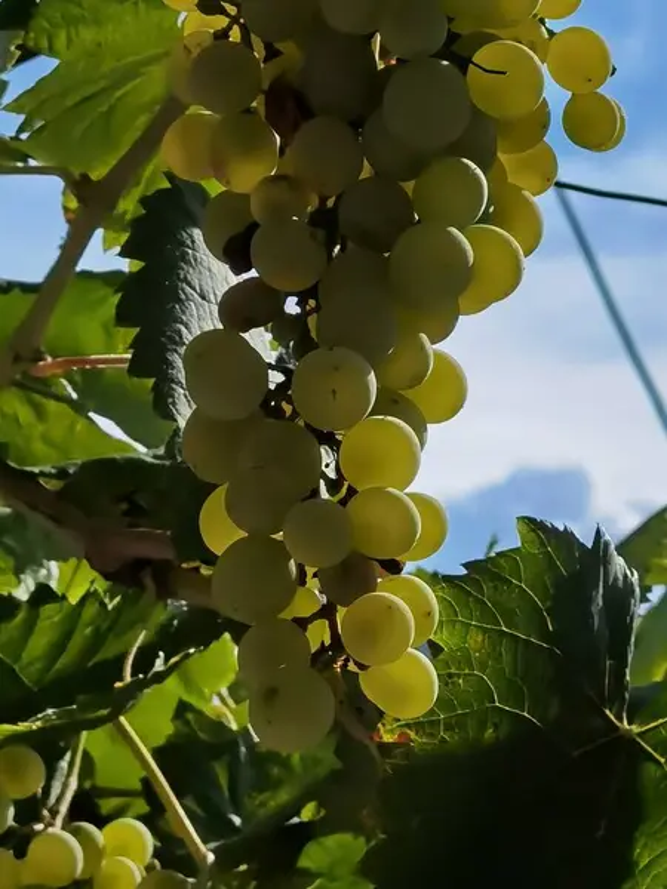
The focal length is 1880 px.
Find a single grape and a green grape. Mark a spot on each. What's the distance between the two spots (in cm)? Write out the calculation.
Single grape: at (292, 710), depth ≈ 34.2 cm
Green grape: at (427, 104), depth ≈ 34.8 cm
Offset across the image ≈ 11.4 cm
Depth offset = 34.8 - 34.2 = 0.6 cm
Distance = √(offset across the image² + depth offset²) = √(11.4² + 0.6²) = 11.4 cm
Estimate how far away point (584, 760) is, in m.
0.43
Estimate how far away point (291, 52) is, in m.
0.38
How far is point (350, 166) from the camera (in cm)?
35.6
